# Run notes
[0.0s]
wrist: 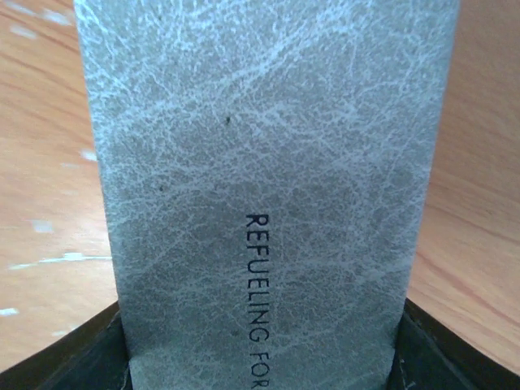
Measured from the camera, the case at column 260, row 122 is 2.2 inches away.
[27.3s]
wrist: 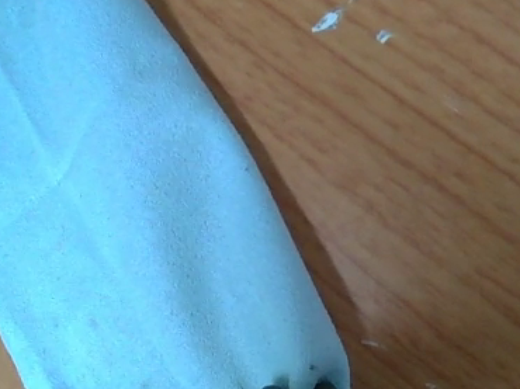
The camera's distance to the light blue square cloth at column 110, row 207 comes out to 4.2 inches.
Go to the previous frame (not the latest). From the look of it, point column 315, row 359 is 2.9 inches from the camera.
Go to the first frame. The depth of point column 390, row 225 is 2.5 inches.
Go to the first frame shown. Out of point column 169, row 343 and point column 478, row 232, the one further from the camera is point column 478, row 232.
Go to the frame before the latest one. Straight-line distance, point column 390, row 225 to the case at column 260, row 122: 1.3 inches.
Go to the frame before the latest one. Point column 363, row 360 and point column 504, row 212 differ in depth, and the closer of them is point column 363, row 360.
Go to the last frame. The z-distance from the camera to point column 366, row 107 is 3.6 inches.
